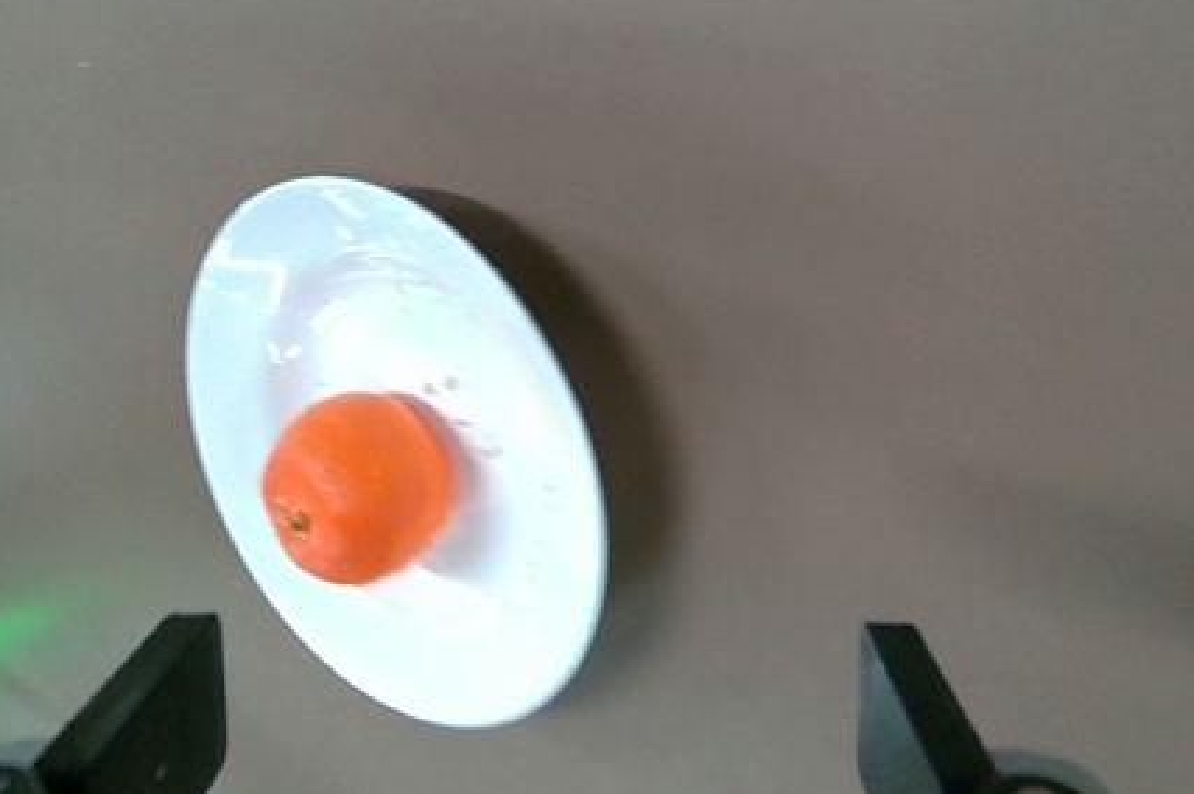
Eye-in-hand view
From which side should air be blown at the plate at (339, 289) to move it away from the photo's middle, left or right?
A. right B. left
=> A.
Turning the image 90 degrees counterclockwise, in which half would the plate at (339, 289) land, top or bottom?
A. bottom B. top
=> A.
